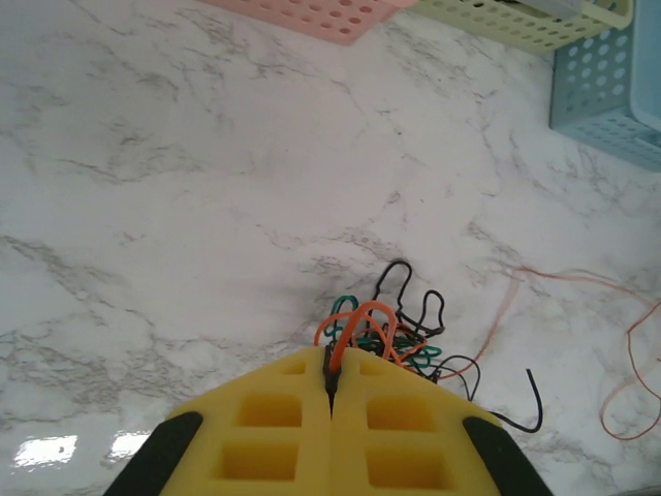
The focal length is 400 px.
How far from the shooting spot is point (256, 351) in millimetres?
280

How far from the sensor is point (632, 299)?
0.458 metres

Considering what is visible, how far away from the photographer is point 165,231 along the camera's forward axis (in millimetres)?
259

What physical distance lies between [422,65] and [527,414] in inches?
13.31

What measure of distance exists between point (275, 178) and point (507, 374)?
0.279m

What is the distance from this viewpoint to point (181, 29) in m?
0.266

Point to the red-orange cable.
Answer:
(356, 321)

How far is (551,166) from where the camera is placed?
40.9 centimetres

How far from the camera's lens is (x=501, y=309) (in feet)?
1.229

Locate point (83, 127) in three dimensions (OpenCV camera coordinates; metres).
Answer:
(-0.149, -0.072, 0.241)

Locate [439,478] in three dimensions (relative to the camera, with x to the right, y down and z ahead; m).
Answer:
(0.016, 0.034, 0.059)

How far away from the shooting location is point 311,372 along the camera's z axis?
0.258ft

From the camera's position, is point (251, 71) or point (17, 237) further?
point (251, 71)

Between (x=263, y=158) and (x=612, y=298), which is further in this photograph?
(x=612, y=298)

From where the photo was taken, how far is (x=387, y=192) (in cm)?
32.8

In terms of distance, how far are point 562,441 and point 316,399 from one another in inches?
17.47

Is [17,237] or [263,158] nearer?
[17,237]

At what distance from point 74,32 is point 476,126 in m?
0.318
